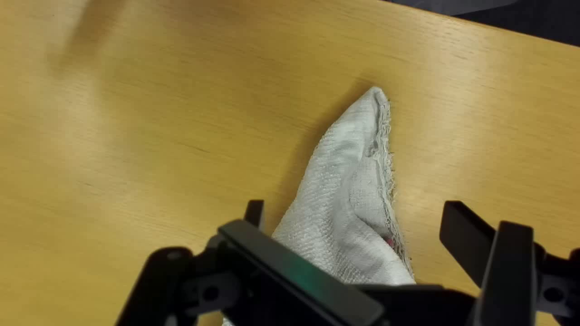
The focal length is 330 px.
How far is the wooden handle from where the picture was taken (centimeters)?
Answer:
I don't see any wooden handle in this image.
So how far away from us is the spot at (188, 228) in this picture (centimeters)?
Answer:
Approximately 44.2 cm.
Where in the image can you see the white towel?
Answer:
(317, 194)
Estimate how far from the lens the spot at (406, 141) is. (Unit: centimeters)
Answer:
About 36.4 cm.
